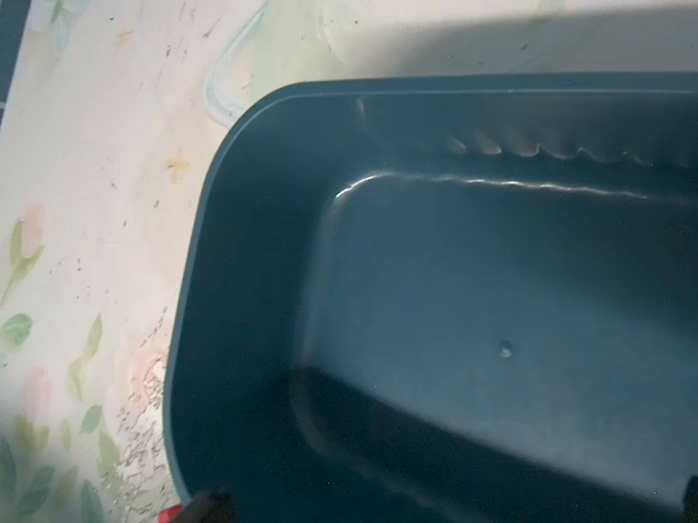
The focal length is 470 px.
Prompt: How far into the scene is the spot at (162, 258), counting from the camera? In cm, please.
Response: 35.1 cm

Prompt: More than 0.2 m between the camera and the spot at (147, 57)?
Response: Yes

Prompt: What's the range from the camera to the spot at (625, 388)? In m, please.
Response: 0.159 m

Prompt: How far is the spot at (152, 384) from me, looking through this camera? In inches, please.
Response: 13.5 in

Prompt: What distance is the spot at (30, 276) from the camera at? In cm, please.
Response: 45.8 cm

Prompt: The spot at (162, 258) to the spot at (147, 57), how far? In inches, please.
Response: 6.0 in

